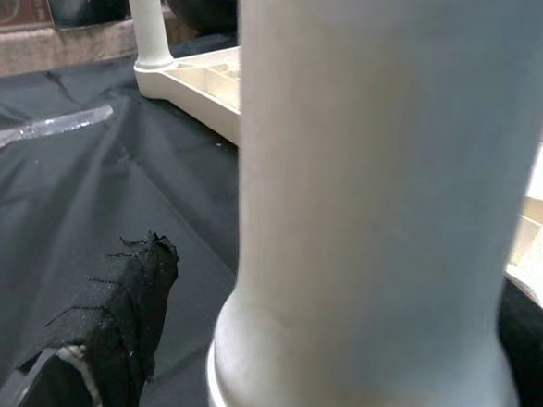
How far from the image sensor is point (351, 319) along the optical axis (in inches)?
2.18

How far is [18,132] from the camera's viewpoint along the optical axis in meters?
0.408

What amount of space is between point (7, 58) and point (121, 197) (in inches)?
28.01

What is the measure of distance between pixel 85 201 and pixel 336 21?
31.0cm

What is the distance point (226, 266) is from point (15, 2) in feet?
2.877

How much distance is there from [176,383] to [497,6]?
0.652 ft

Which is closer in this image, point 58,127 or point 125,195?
point 125,195

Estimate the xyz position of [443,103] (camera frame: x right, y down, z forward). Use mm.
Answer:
(20, -11, 43)

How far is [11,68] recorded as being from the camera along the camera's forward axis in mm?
801

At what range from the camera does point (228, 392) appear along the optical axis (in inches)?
2.67

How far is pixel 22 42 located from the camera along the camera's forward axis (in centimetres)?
79.7

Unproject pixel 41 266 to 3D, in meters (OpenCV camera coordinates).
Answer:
(-0.155, 0.043, 0.250)

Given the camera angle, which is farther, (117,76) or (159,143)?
(117,76)

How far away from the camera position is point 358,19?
4.3cm

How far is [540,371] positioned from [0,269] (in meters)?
0.294

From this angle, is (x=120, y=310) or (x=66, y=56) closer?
(x=120, y=310)

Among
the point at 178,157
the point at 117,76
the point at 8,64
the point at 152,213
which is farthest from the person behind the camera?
the point at 8,64

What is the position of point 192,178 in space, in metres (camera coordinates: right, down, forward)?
(-0.070, -0.023, 0.336)

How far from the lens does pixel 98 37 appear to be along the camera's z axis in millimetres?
880

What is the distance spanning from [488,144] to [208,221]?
254 millimetres

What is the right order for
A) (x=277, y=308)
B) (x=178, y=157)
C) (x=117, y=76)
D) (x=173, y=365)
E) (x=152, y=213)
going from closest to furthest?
(x=277, y=308)
(x=173, y=365)
(x=152, y=213)
(x=178, y=157)
(x=117, y=76)

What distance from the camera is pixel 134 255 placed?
84mm

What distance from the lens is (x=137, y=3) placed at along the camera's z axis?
447mm
